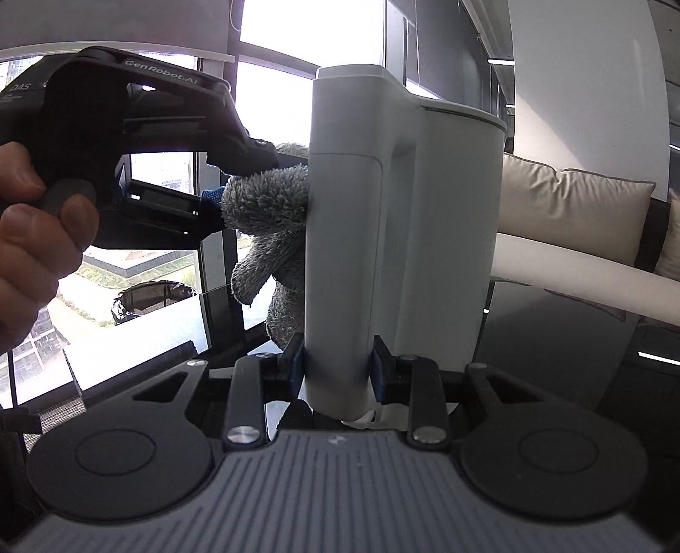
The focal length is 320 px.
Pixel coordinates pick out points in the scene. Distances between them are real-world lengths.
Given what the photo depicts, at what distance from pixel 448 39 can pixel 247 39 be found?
2.55m

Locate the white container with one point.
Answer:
(442, 221)

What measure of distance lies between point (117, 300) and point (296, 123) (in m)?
1.21

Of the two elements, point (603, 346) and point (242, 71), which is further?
point (242, 71)

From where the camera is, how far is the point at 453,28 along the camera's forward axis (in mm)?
2588

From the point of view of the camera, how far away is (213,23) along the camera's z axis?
0.78 meters

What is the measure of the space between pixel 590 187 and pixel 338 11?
174.1 cm

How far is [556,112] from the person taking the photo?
115.9cm

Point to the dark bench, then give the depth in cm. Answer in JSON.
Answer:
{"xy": [574, 340], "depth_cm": 33.4}

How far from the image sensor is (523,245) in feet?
3.33

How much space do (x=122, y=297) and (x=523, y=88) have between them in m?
1.96

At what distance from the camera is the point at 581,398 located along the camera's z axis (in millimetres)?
230

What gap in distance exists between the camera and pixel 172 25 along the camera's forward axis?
0.66 metres

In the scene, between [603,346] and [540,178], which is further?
[540,178]

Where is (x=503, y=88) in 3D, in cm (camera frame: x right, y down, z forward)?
(389.5, -430.9, 575.0)

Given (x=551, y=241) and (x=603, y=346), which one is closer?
(x=603, y=346)

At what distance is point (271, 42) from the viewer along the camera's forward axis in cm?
118.7

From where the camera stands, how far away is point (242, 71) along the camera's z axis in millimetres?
1131

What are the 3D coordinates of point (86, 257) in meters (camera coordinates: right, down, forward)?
(-0.841, -0.046, 0.793)
